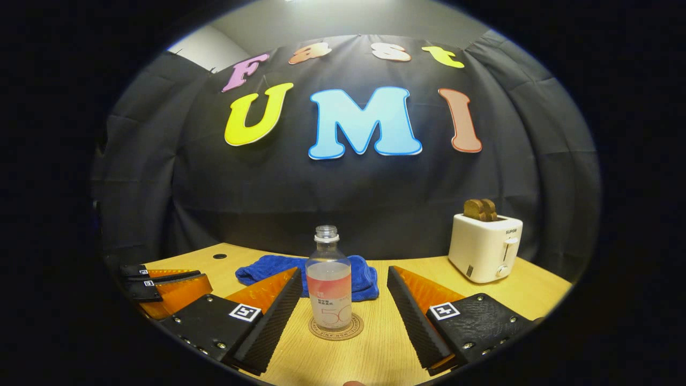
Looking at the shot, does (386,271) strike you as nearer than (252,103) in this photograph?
Yes

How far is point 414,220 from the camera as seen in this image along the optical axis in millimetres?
483

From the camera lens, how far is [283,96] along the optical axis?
21.57 inches

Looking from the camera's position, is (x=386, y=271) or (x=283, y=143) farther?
(x=283, y=143)

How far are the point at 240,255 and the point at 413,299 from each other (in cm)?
63.8

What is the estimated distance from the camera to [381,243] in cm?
50.5

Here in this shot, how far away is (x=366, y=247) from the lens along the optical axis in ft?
1.687

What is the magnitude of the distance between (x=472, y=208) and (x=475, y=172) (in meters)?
0.201

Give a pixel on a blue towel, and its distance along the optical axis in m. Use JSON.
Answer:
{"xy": [276, 267], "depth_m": 0.393}

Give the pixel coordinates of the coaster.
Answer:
[336,328]

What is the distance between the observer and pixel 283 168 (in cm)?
54.9

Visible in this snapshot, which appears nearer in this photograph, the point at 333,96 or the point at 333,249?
the point at 333,249

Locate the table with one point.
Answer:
(375,348)

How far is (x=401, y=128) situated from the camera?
1.560ft

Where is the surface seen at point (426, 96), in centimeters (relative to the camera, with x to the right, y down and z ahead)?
(29.1, -40.2, 45.4)

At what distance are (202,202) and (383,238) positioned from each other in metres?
0.815

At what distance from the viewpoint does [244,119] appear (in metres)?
0.575

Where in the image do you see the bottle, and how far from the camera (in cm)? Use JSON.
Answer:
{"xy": [329, 284], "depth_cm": 17.7}

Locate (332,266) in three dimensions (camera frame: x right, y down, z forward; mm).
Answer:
(-13, 91, 184)

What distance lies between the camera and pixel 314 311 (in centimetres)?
18.8

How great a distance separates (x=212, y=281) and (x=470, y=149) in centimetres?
90.8
